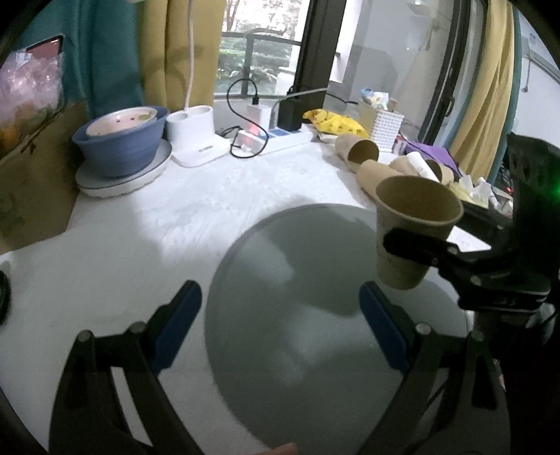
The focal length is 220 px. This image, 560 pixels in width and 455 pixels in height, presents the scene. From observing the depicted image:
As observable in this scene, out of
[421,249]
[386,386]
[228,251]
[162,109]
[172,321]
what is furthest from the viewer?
[162,109]

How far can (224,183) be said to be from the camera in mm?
308

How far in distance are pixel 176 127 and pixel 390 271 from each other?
36.7cm

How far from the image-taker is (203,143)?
36.0cm

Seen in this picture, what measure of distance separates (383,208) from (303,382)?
0.473ft

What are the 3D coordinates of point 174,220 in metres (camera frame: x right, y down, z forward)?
(-0.124, -0.008, 0.240)

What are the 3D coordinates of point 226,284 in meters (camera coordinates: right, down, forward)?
(-0.048, 0.053, 0.192)

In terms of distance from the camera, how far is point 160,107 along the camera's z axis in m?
0.292

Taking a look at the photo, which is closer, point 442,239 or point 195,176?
point 442,239

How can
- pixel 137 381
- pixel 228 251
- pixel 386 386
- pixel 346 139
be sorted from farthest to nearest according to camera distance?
pixel 346 139, pixel 228 251, pixel 386 386, pixel 137 381

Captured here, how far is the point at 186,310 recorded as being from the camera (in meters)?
0.090

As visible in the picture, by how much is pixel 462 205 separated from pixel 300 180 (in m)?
0.260

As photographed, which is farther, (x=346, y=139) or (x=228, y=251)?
(x=346, y=139)

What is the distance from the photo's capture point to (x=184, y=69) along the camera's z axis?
10.61 inches

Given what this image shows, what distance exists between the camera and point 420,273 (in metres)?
0.135

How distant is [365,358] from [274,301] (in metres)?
0.101

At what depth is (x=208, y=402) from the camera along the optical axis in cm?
11.4

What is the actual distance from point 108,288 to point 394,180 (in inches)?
11.14

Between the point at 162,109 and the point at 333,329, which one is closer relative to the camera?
the point at 333,329

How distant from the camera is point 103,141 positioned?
19.2 cm

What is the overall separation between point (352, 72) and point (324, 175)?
54.2 centimetres

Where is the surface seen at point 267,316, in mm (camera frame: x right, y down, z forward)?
(-9, 78, 175)

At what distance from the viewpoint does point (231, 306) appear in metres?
0.177
